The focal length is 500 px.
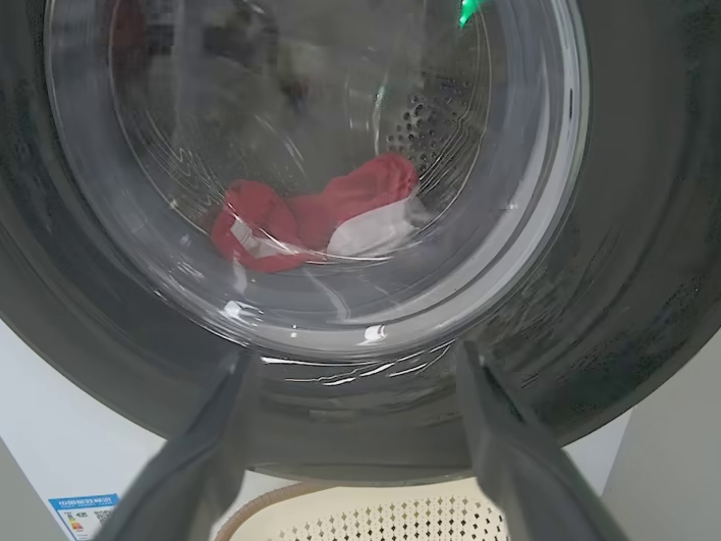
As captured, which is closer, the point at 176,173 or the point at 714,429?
the point at 176,173

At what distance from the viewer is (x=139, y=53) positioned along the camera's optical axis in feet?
1.091

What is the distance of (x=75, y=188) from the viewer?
328 mm

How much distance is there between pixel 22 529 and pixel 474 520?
517mm

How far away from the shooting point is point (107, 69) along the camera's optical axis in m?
0.321

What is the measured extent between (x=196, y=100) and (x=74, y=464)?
33.0 centimetres

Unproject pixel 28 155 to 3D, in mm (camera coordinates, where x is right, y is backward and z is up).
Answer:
(-202, -301, 69)

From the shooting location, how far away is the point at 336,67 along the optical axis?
382 millimetres

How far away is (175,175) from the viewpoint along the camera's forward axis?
0.393 metres

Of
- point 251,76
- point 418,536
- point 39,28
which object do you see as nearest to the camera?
point 39,28

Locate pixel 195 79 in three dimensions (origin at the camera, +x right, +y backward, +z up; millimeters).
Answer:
(-121, -364, 138)

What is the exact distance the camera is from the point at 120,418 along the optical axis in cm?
41.4

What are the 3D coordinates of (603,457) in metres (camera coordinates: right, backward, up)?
(0.252, -0.510, -0.197)

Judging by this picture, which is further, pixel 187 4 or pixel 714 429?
pixel 714 429

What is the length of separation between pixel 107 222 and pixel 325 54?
0.199m

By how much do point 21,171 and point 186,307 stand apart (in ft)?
0.449

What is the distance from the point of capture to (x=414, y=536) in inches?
19.72

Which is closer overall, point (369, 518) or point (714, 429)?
point (369, 518)

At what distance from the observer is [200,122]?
38.6 cm

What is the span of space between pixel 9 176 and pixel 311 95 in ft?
0.698

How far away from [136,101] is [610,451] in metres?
0.540

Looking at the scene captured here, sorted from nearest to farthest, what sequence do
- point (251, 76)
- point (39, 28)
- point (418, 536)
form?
point (39, 28) → point (251, 76) → point (418, 536)

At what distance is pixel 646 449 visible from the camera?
0.617 metres
